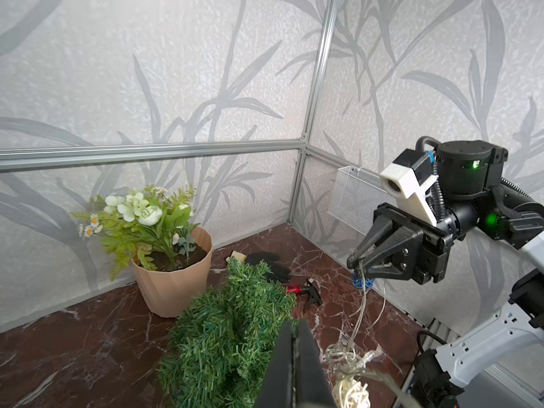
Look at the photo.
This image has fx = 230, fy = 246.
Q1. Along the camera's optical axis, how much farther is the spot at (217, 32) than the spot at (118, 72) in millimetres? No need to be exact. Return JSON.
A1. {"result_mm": 91}

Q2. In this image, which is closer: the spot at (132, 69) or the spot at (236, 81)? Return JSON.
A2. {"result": "spot at (132, 69)"}

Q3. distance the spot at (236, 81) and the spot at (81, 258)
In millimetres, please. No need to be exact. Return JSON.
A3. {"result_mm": 652}

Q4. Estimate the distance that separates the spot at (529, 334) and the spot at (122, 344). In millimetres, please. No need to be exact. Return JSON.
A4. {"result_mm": 860}

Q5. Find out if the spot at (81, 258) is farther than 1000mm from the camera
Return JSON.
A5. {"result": false}

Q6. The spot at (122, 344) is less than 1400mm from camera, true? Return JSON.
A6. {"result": true}

